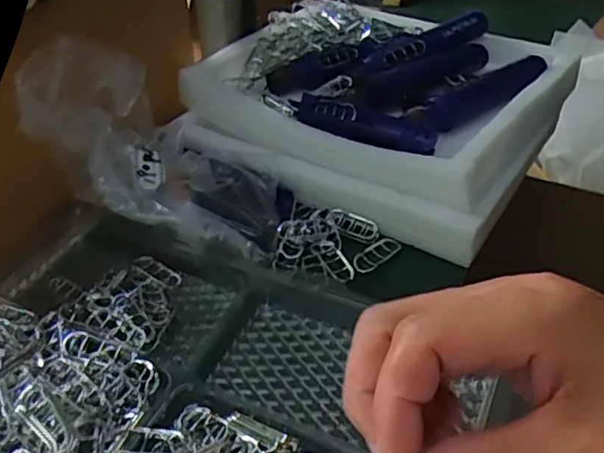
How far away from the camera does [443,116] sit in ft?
1.99

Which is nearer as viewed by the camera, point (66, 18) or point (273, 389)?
point (273, 389)

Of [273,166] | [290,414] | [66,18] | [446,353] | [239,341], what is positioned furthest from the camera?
[273,166]

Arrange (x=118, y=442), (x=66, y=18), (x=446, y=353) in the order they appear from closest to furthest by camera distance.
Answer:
1. (x=446, y=353)
2. (x=118, y=442)
3. (x=66, y=18)

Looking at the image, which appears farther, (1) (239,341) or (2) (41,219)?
(2) (41,219)

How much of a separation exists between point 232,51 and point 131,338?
0.41 metres

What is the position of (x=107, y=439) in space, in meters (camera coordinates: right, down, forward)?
(-0.125, 0.137, 0.384)

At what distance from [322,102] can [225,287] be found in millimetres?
240

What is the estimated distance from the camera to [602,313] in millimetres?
192

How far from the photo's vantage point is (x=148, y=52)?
0.63m

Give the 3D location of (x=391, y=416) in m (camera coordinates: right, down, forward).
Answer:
(0.029, 0.061, 0.193)

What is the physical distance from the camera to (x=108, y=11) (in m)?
0.58

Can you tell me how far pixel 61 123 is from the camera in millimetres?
501

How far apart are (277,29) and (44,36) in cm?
33.4

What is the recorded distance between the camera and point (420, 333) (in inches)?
7.73

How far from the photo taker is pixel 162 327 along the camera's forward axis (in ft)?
1.59

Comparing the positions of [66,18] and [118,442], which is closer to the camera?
[118,442]

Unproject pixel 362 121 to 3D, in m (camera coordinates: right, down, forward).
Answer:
(0.062, -0.106, 0.603)

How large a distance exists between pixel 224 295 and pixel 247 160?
0.15 meters

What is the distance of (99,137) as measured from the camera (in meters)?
0.55

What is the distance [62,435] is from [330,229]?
287 mm

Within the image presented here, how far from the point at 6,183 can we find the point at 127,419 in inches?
9.81

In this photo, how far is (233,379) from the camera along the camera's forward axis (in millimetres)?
446
